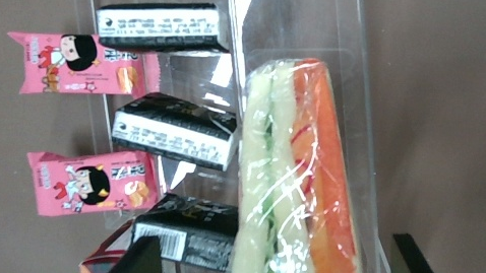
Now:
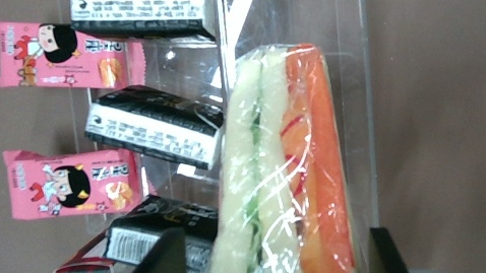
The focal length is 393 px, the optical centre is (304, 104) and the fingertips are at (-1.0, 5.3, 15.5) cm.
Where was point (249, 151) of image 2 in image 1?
[263, 157]
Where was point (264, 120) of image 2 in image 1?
[276, 128]
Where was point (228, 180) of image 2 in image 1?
[246, 181]
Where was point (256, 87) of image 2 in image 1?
[268, 99]
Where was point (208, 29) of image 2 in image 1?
[222, 44]
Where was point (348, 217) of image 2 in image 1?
[350, 213]
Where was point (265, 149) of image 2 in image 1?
[278, 155]
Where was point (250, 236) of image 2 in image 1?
[267, 230]
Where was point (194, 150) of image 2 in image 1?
[210, 153]
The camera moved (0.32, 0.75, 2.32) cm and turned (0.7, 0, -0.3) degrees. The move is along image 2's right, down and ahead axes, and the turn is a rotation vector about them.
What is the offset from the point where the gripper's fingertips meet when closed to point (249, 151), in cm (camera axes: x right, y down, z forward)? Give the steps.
Same point in image 1: (263, 157)
Lens distortion: small
Corrected for the turn = (263, 157) rotated by (-0.7, 0, 0.3) degrees = (263, 162)
Parallax in x = 263 - 249 = 14 px
Pixels from centre = 263 - 304 = -41 px
Depth = (focal length * move right - pixels from centre * move ahead) / parallax = (393 * 0.32 - (-41) * 2.32) / 14 = (125.76 - (-95.12)) / 14 = 220.88 / 14 = 15.8 cm
Right of the camera = (x - centre x) * depth / focal length = (249 - 304) * 15.8 / 393 = -2.2 cm
Down from the camera = (y - centre y) * depth / focal length = (151 - 104) * 15.8 / 393 = 1.9 cm
From the fingertips = (right, down, depth) - fingertips = (-2.2, 1.9, 15.8) - (-1.0, 5.3, 15.5) = (-1.2, -3.4, 0.3) cm
Between the fingers? no
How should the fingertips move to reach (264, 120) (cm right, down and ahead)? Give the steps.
Same point in image 1: (276, 128)
Lens distortion: small
Corrected for the turn = (276, 128) rotated by (-0.7, 0, 0.3) degrees = (276, 133)
Parallax in y = 133 - 120 = 13 px
Pixels from centre = 133 - 104 = 29 px
Depth = (focal length * move down - pixels from centre * move ahead) / parallax = (393 * 0.75 - 29 * 2.32) / 13 = (294.75 - 67.28) / 13 = 227.47 / 13 = 17.5 cm
Right of the camera = (x - centre x) * depth / focal length = (264 - 304) * 17.5 / 393 = -1.8 cm
Down from the camera = (y - centre y) * depth / focal length = (120 - 104) * 17.5 / 393 = 0.7 cm
From the fingertips = (right, down, depth) - fingertips = (-1.8, 0.7, 17.5) - (-1.0, 5.3, 15.5) = (-0.8, -4.6, 2.0) cm
Between the fingers? no
